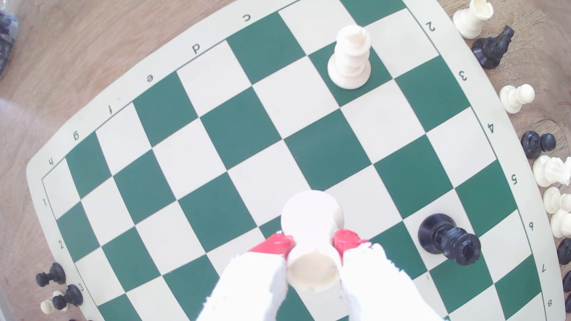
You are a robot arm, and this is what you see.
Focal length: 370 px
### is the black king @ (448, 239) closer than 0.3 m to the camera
yep

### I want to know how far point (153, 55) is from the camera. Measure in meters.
approximately 0.216 m

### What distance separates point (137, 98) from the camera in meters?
approximately 0.215 m

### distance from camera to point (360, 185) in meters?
approximately 0.204 m

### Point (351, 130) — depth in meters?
approximately 0.206 m

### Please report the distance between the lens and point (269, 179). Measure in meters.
approximately 0.208 m

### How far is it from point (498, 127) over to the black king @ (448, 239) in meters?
approximately 0.088 m

